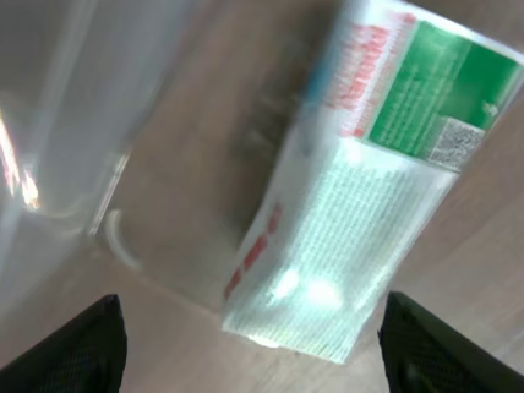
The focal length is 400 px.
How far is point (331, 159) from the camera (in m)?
0.12
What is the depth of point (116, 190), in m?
0.18
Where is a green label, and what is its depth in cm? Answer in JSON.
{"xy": [453, 82], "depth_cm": 10.7}
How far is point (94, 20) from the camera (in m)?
0.15
